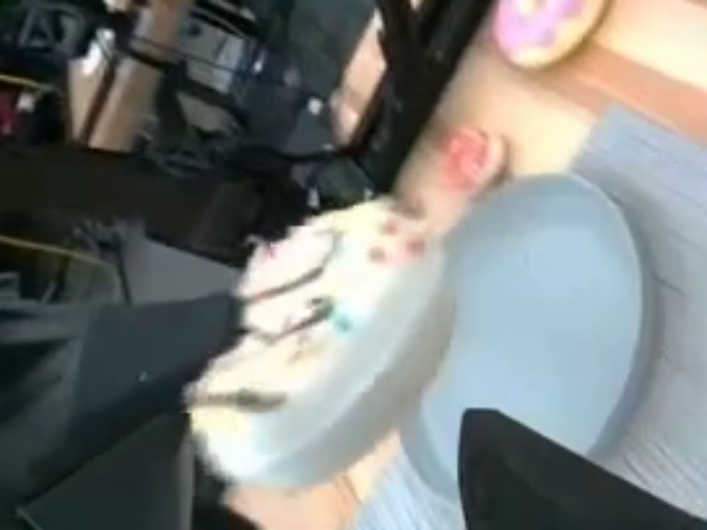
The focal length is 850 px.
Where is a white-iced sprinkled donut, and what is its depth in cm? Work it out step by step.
Pixel: (305, 393)
Edge pixels: (260, 481), (397, 207)
Apparent size = sqrt((397 - 260)**2 + (481 - 207)**2) = 306 px
Actual size ~ 4.2 cm
Distance = focal length * actual size / apparent size = 850 * 4.2 / 306 = 11.7 cm
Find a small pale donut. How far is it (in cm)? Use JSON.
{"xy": [552, 3], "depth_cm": 53.6}
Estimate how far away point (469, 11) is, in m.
0.653
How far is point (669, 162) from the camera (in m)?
0.440
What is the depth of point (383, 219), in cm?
11.6
